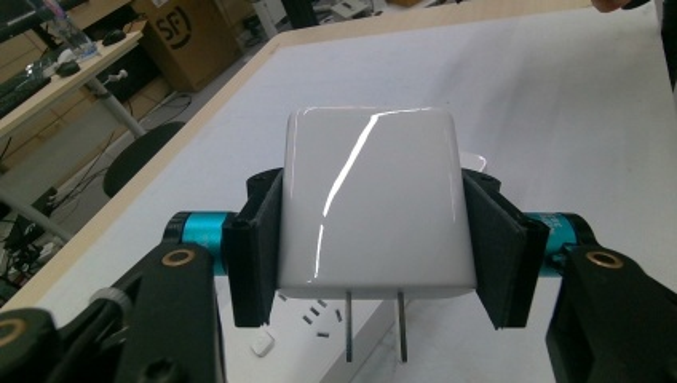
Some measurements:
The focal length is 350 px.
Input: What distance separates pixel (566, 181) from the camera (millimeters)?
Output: 245 mm.
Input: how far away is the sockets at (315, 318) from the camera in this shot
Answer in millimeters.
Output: 204 mm.
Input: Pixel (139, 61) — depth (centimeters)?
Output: 233.6 cm.
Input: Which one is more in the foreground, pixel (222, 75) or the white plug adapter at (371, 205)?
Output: The white plug adapter at (371, 205).
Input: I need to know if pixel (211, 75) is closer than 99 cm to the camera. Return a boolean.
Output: False
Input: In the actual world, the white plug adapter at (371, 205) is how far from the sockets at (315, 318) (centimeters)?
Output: 13.6 cm.
